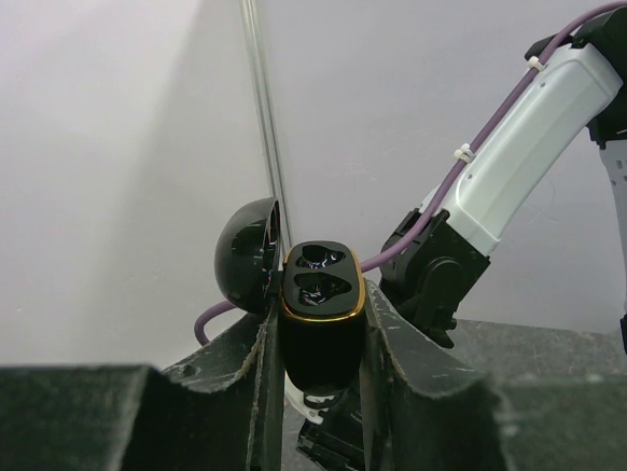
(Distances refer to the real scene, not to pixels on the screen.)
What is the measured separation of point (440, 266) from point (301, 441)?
0.194 metres

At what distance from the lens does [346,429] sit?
35.5cm

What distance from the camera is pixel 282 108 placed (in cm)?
99.9

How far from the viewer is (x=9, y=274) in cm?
61.4

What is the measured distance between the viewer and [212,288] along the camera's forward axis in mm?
913

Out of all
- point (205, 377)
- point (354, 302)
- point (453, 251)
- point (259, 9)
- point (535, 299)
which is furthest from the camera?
point (259, 9)

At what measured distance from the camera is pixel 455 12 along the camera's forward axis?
2.392 feet

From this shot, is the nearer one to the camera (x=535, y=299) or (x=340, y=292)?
(x=340, y=292)

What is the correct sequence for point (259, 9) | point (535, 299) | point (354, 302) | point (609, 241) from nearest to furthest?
point (354, 302) → point (609, 241) → point (535, 299) → point (259, 9)

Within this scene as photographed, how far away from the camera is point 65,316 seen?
0.674 metres

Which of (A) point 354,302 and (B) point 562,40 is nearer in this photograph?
(A) point 354,302

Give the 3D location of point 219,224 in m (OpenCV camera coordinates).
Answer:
(-0.204, -0.023, 0.927)

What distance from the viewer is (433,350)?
3.47 inches

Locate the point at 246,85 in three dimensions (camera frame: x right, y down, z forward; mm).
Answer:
(-156, -348, 988)

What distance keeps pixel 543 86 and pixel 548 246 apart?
49.6 centimetres

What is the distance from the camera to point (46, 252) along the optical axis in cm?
65.3

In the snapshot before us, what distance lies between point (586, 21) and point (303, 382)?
365 millimetres

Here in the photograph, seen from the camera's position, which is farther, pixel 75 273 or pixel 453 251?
pixel 75 273

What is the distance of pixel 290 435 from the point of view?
0.554 m

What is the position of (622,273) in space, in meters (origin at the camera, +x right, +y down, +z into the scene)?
(0.521, 0.064, 0.684)

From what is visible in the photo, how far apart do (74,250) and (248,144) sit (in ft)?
1.482

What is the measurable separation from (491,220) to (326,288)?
0.803 ft

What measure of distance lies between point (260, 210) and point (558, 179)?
0.730 meters
